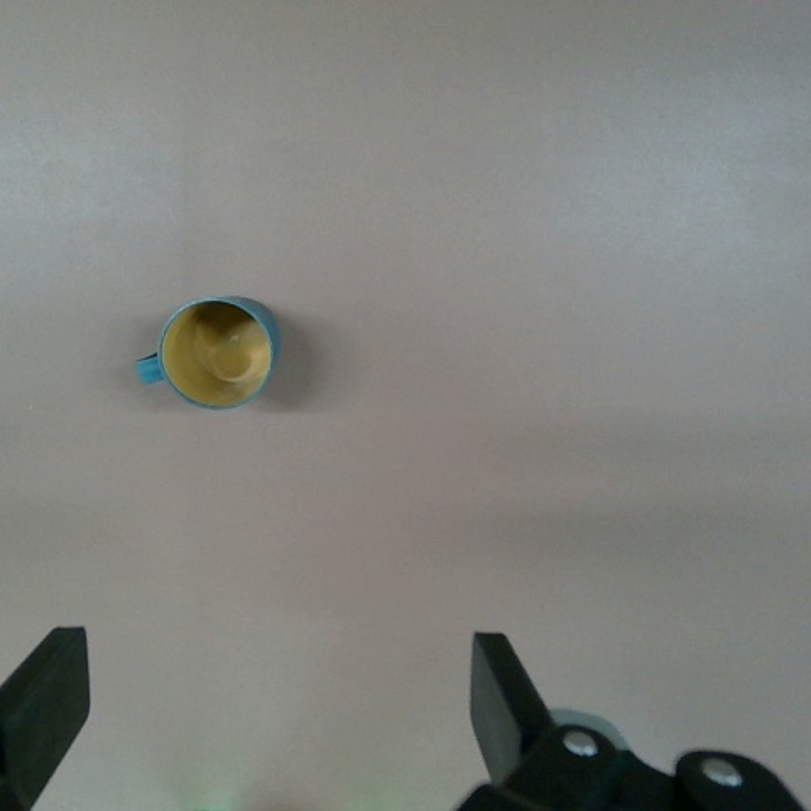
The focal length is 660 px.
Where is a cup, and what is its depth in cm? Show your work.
Position in the image: (217, 355)
Opposite edges: (165, 326), (270, 372)
Apparent size = sqrt((270 - 165)^2 + (372 - 326)^2) = 115 px
Actual size: about 9.7 cm
Depth = focal length * actual size / apparent size = 660 * 9.7 / 115 = 55.7 cm
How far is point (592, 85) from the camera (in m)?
0.512
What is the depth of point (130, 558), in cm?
60.0
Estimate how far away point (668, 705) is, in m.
0.618
